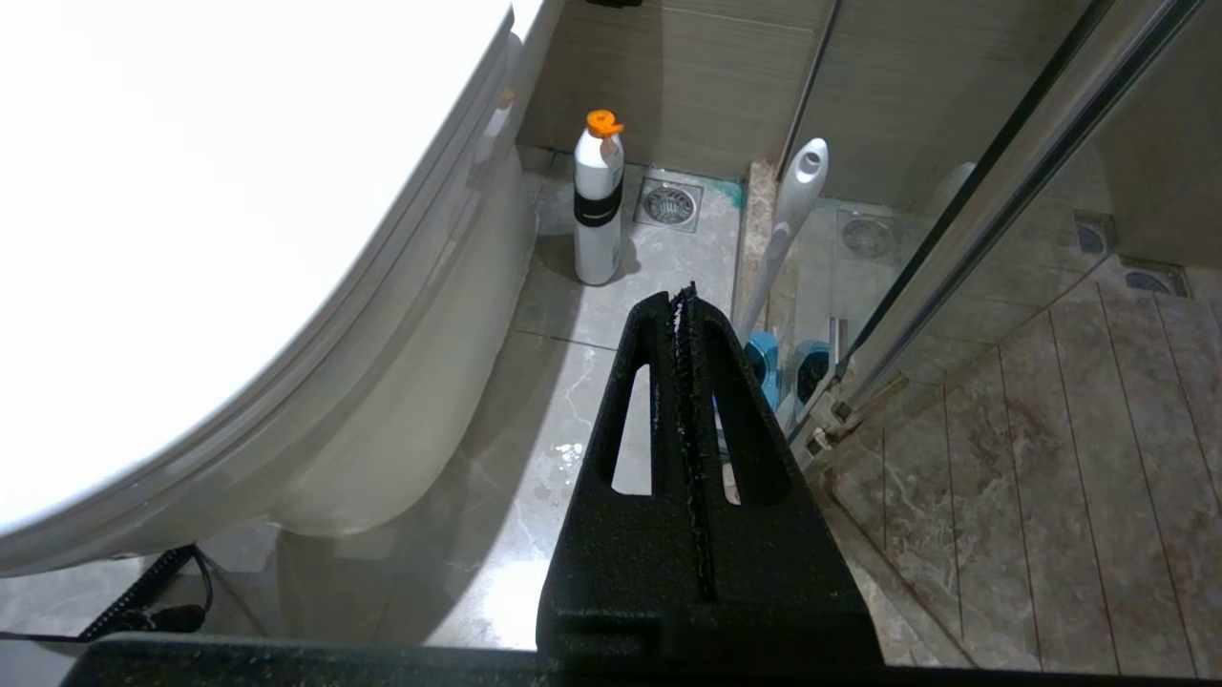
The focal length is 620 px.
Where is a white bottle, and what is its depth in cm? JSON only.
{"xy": [600, 149], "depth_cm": 70.1}
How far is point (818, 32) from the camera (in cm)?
78.2
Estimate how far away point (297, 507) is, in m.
0.602
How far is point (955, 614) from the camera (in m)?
0.662
